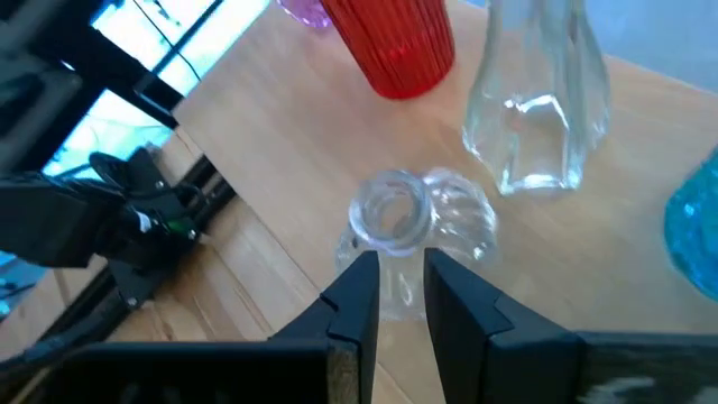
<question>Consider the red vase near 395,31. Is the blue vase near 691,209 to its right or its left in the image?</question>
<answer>right</answer>
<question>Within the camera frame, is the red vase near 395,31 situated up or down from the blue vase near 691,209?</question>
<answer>up</answer>
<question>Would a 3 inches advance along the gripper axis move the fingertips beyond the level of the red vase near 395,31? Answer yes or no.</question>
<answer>no</answer>
